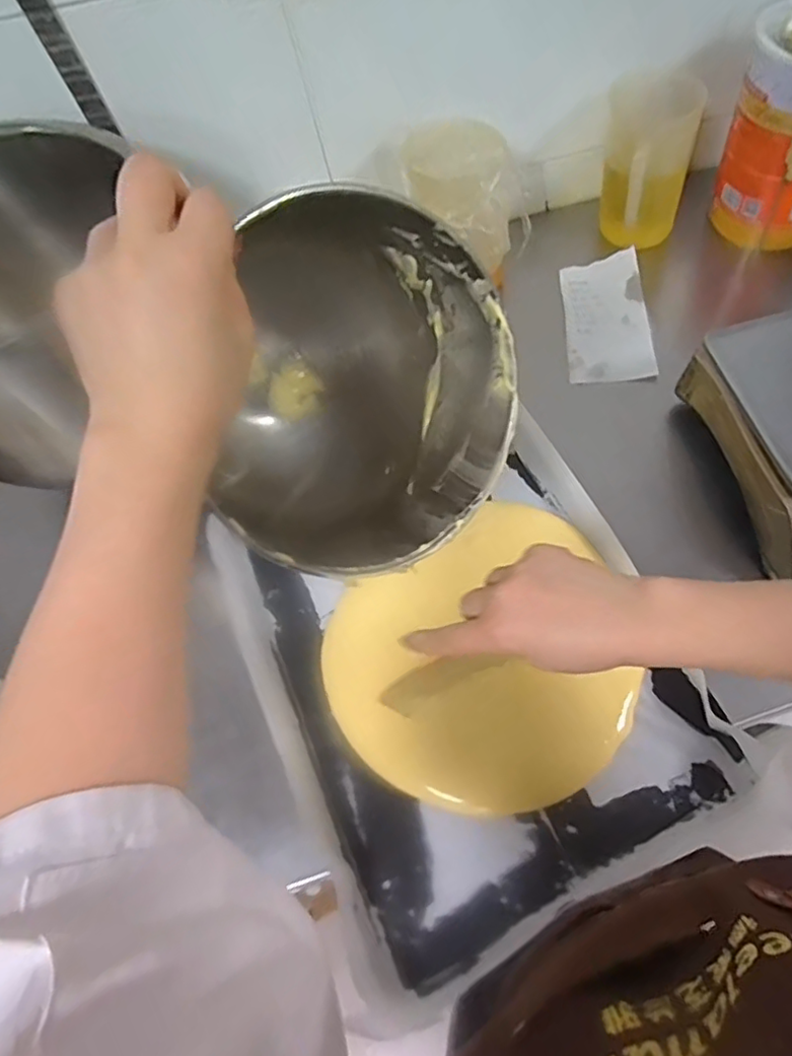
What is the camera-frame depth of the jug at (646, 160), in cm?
89.6
